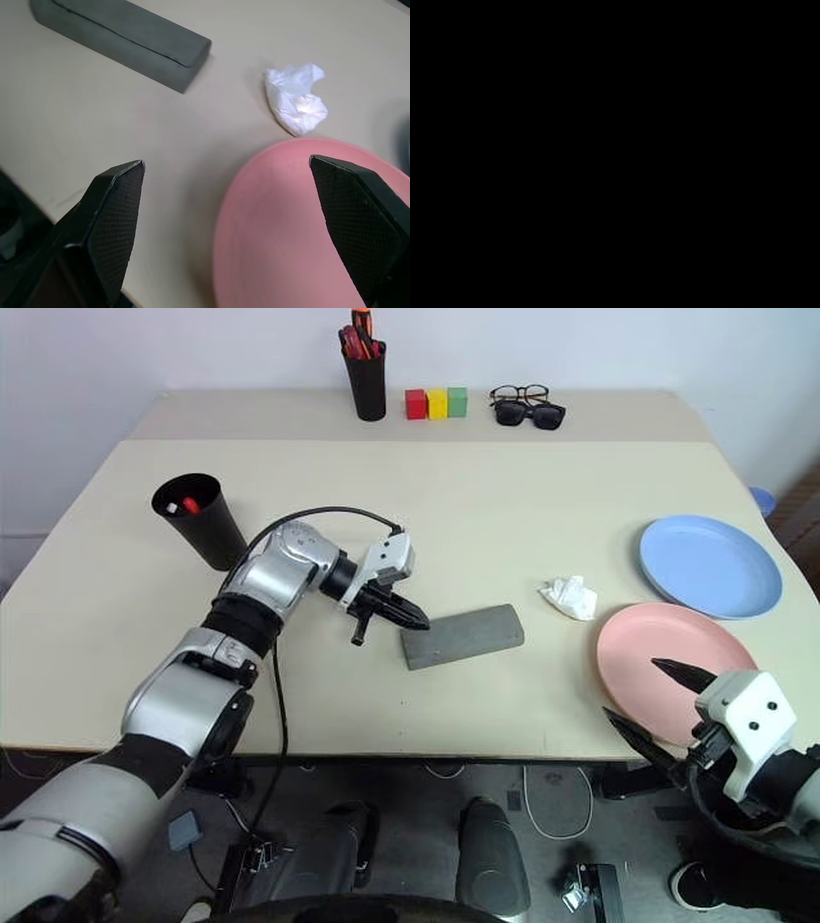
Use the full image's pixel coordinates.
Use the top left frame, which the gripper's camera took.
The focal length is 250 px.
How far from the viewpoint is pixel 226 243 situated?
0.16 meters

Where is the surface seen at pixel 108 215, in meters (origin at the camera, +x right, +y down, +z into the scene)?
(-0.025, 0.017, 0.066)

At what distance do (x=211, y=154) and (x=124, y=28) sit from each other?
132 mm

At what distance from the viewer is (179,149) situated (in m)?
0.20

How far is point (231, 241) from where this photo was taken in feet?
0.54

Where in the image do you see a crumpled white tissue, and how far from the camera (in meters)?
(295, 97), 0.229 meters

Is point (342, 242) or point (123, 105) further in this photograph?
point (123, 105)

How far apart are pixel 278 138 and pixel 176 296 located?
6.03 inches

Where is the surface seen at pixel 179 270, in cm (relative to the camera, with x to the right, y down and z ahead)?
(-1.5, 7.3, 15.6)

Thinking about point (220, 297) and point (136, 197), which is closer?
point (136, 197)

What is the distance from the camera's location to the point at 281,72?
0.787 feet

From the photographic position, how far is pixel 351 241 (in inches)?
2.89

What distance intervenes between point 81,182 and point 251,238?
4.80 inches

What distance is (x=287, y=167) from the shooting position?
203 millimetres

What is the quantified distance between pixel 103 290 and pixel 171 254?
0.335 feet

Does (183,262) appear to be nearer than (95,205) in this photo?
No

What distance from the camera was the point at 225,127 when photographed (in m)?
0.22

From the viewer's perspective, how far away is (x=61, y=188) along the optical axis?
16.7 centimetres
